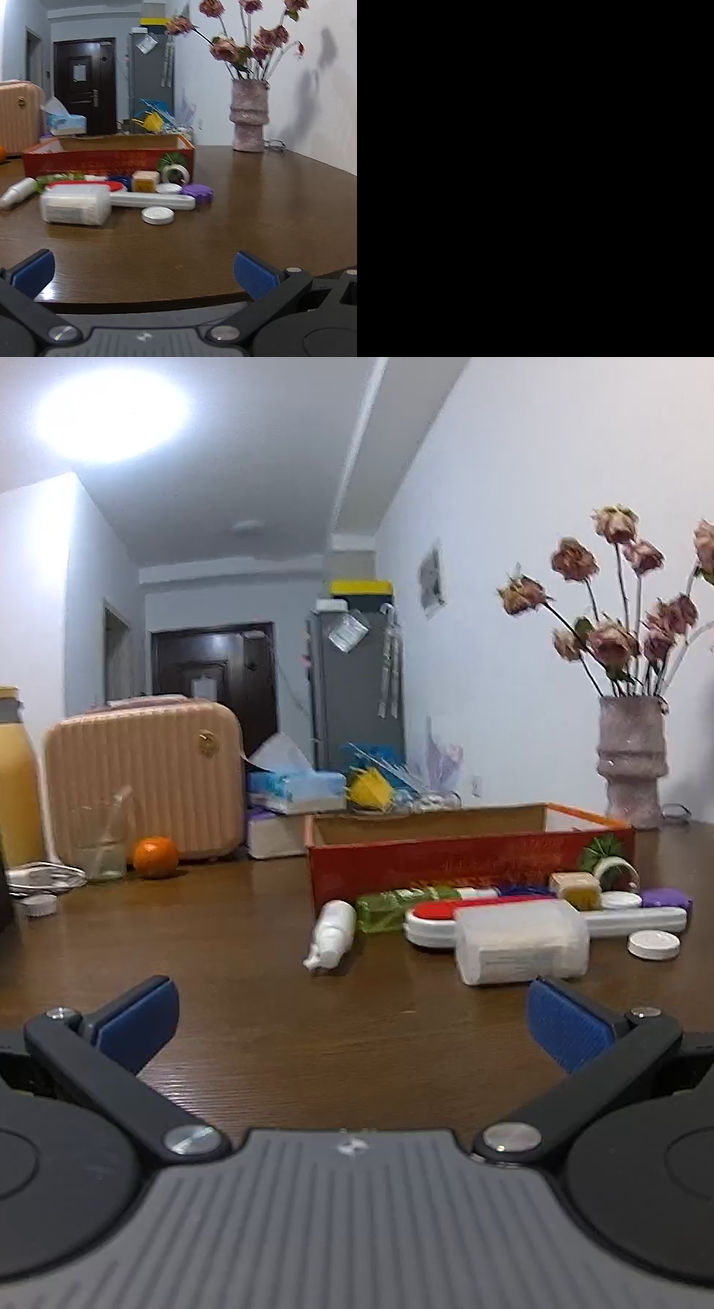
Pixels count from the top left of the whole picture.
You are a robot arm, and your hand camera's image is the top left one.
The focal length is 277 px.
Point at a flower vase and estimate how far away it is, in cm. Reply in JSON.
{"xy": [249, 116], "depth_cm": 82.1}
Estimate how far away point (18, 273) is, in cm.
9.3
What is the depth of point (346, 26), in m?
0.519
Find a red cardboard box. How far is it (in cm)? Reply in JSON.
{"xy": [107, 159], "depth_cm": 50.4}
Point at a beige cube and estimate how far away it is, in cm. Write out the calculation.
Position in the image: (145, 181)
Opposite edges: (131, 180), (158, 182)
Size in pixels = √((158 − 131)² + (182 − 180)²) = 27 px
True size ≈ 4.5 cm
Distance = focal length × true size / size in pixels = 277 × 4.5 / 27 = 46.2 cm
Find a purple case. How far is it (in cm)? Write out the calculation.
Position in the image: (197, 195)
Opposite edges: (181, 187), (213, 199)
Size in pixels = √((213 − 181)² + (199 − 187)²) = 34 px
True size ≈ 5.5 cm
Distance = focal length × true size / size in pixels = 277 × 5.5 / 34 = 44.8 cm
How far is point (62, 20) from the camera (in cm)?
433.8
